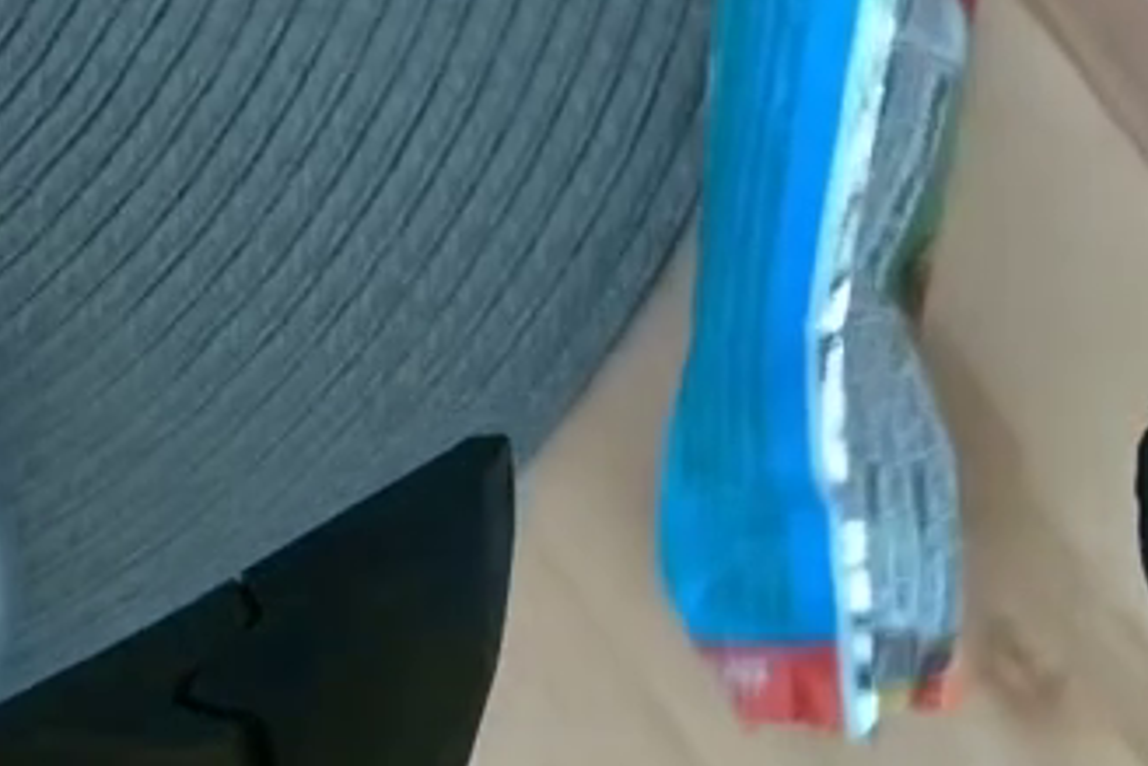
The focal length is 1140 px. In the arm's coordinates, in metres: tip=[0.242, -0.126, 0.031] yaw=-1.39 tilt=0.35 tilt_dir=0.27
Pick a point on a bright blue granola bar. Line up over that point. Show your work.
Bright blue granola bar: at (838, 222)
Spot straight below the gripper: (811, 446)
Gap right in the picture ≈ 0.003 m
Gap up in the picture ≈ 0.024 m
Picture right, in the arm's axes = (cos(yaw), sin(yaw)) = (cos(-1.39), sin(-1.39)) = (0.180, -0.984)
Picture up, in the arm's axes = (-sin(yaw), cos(yaw)) = (0.984, 0.180)
Move = gap right · picture right + gap up · picture up = 0.003 · (0.180, -0.984) + 0.024 · (0.984, 0.180) = (0.024, 0.001) m
New position = tip + move = (0.242, -0.126) + (0.024, 0.001) = (0.266, -0.125) m
Distance to move = √(0.024² + 0.001²) = 0.024 m
Lined up already (within 0.02 m)? 0.024 ≥ 0.02, so no
